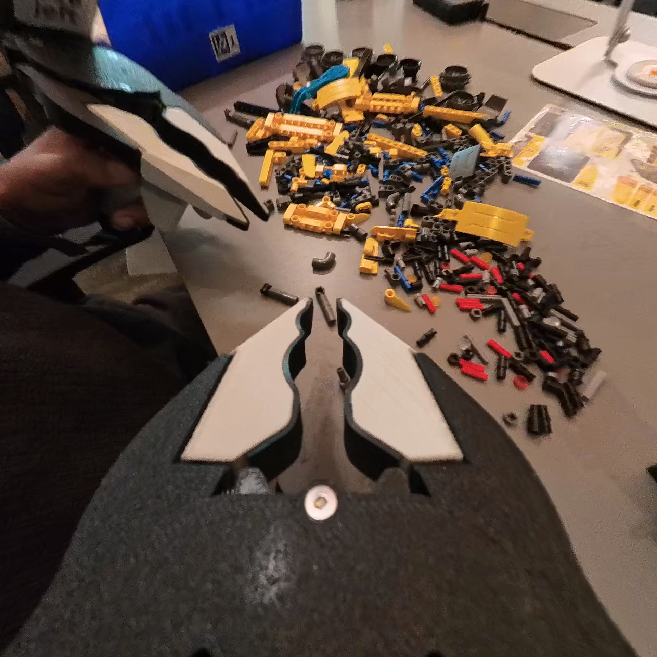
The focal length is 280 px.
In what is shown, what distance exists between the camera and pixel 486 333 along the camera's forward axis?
7.73 inches

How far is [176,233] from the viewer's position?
262 millimetres

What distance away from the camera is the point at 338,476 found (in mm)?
161

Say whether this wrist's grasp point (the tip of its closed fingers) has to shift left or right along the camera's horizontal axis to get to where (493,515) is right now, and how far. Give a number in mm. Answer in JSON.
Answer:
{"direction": "right", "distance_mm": 32}

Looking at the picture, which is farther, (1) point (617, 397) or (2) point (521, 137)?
(2) point (521, 137)

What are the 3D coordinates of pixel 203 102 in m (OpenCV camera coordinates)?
(-0.171, -0.310, 0.377)

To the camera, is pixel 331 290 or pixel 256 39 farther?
pixel 256 39

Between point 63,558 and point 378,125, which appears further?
point 378,125

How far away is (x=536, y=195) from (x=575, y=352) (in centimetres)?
16.0

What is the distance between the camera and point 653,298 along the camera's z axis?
200 millimetres

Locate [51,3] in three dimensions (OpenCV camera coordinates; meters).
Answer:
(-0.158, -0.186, 0.157)

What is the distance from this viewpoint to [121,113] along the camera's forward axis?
16.5cm

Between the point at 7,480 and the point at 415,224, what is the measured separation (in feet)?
0.983

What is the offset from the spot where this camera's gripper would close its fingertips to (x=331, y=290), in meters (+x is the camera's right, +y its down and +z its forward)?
(0.002, -0.017, 0.069)

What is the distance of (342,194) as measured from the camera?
0.266 meters

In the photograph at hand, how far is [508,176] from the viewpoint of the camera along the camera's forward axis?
0.856 feet

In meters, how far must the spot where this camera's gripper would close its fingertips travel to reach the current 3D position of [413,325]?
0.082

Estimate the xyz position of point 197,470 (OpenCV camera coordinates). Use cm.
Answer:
(-2.9, 3.2, 6.1)

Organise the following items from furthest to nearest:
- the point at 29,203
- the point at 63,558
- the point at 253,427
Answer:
1. the point at 29,203
2. the point at 63,558
3. the point at 253,427

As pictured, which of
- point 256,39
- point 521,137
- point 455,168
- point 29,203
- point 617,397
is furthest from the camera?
point 256,39

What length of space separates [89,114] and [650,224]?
1.348 ft

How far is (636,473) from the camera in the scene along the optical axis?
0.153 meters

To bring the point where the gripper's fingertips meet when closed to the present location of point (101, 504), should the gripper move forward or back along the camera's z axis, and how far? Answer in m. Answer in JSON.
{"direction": "back", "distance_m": 0.097}

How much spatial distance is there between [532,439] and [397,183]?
9.37 inches

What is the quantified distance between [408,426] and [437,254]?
191 mm

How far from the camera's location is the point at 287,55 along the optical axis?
0.430 meters

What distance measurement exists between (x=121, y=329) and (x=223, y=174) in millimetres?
175
